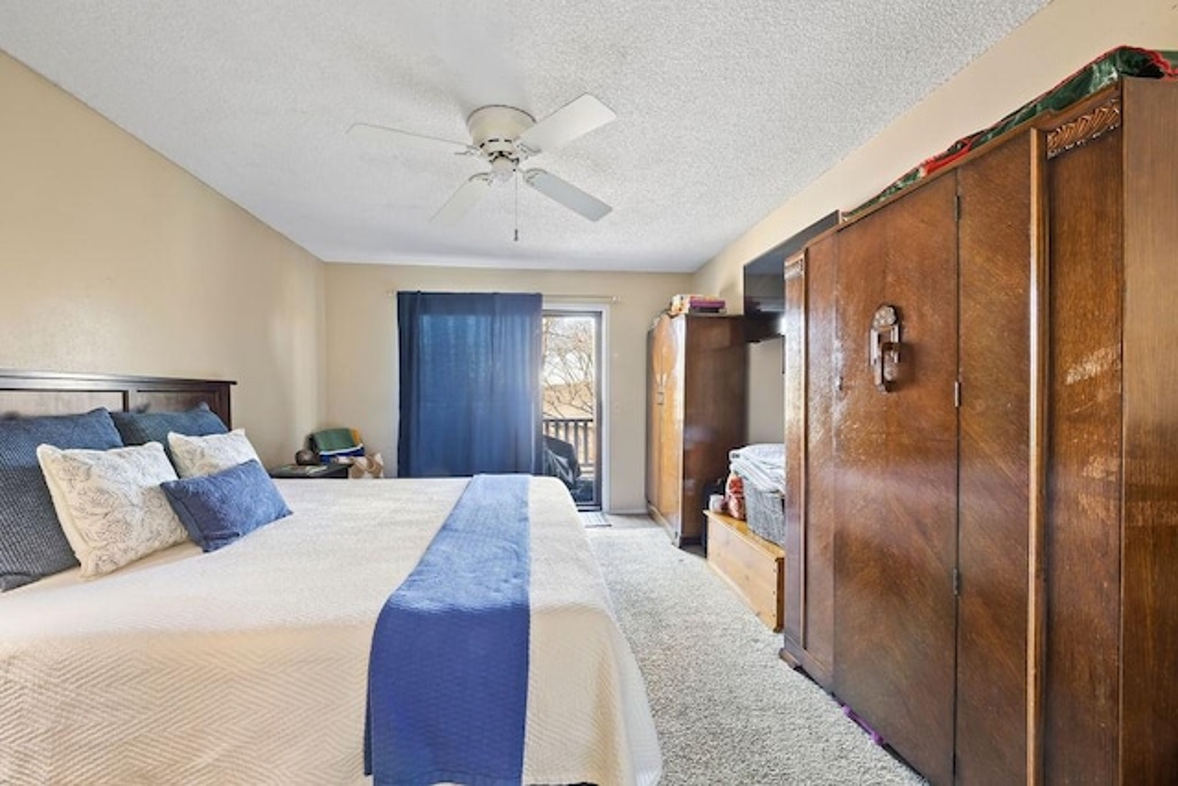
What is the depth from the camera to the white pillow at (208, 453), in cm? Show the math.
Opposite edges: (170, 457), (257, 453)
Actual span across the line of sight ~ 35.8 cm
Apparent span = sqrt((257 - 170)**2 + (457 - 453)**2) = 87 px
Focal length ~ 520 px
Depth = focal length * actual span / apparent span = 520 * 35.8 / 87 = 214.0 cm
